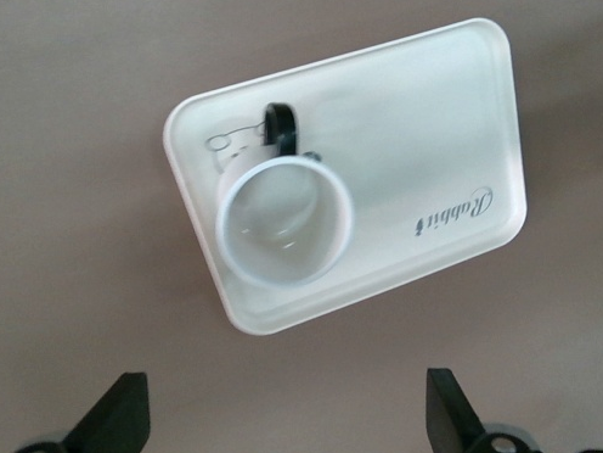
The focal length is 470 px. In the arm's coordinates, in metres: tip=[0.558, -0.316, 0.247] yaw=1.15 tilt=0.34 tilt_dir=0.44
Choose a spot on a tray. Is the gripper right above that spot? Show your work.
Tray: at (461, 89)
Where the gripper would land: (230, 191)
Offset right in the picture ~ 0.214 m
Offset up in the picture ~ 0.075 m
Picture right, in the arm's axes = (cos(yaw), sin(yaw)) = (cos(1.15), sin(1.15)) = (0.408, 0.913)
Picture up, in the arm's axes = (-sin(yaw), cos(yaw)) = (-0.913, 0.408)
Move = offset right * picture right + offset up * picture up = 0.214 * (0.408, 0.913) + 0.075 * (-0.913, 0.408) = (0.019, 0.226) m
Target = tip + move = (0.558, -0.316) + (0.019, 0.226) = (0.577, -0.090) m
Length of the move = sqrt(0.019**2 + 0.226**2) = 0.227 m
Lined up (within 0.02 m)? 0.227 >= 0.02, so no
